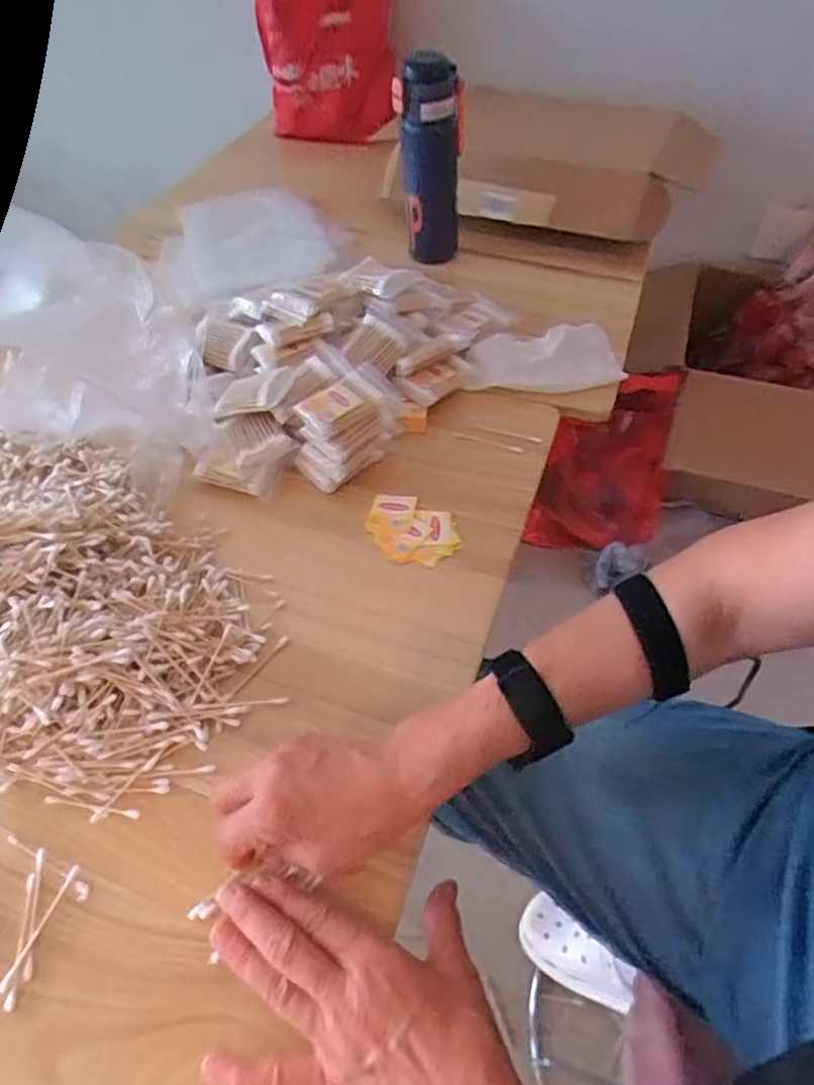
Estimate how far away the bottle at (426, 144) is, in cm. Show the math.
Opposite edges: (431, 49), (425, 264)
Physical size ~ 27.3 cm
Size in pixels = sqrt((431 - 425)**2 + (264 - 49)**2) = 215 px
Focal length ~ 610 px
Distance = focal length * physical size / size in pixels = 610 * 27.3 / 215 = 77.5 cm
